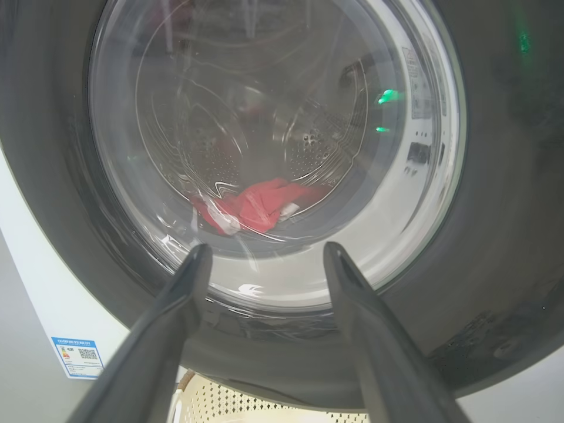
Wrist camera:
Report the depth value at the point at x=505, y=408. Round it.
around 53 centimeters
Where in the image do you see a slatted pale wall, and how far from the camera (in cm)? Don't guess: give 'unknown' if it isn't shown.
unknown
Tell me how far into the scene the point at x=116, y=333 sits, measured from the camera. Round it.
around 41 centimeters
